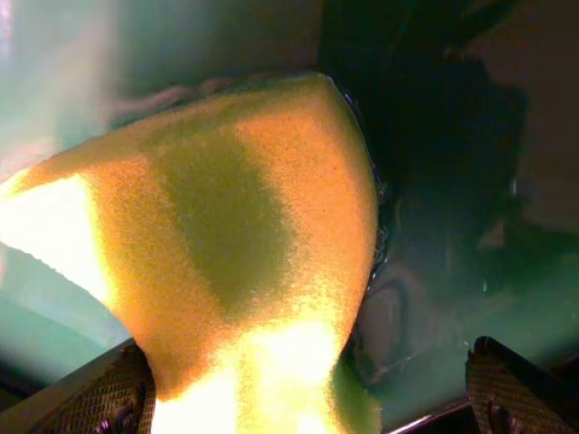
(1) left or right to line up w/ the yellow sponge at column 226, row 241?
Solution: Left
